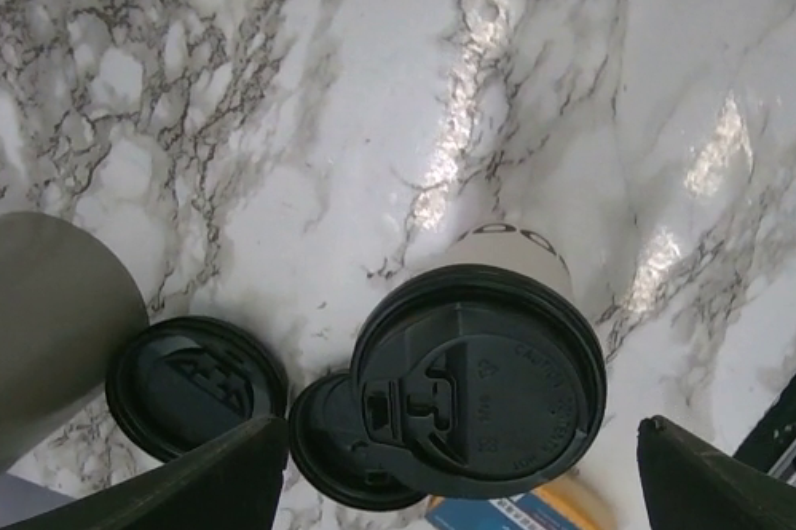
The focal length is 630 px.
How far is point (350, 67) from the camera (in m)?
0.28
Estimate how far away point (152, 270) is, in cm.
33.7
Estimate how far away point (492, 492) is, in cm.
22.7
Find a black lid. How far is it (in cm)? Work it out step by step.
Pixel: (193, 377)
Opposite edges: (113, 412), (267, 351)
Apparent size = sqrt((267 - 113)**2 + (412 - 351)**2) = 166 px
Physical size ~ 9.4 cm
Depth = focal length * physical size / apparent size = 630 * 9.4 / 166 = 35.7 cm
